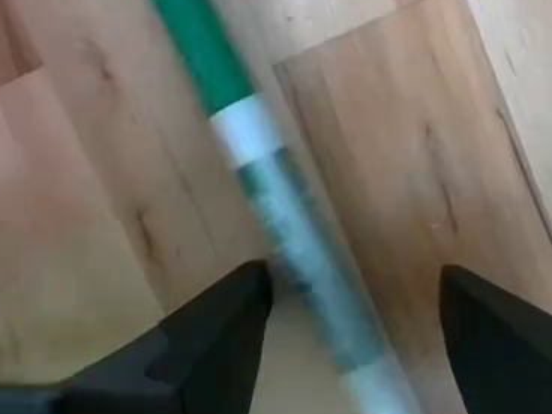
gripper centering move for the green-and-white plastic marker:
19 mm left; 25 mm up
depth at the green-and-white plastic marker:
90 mm
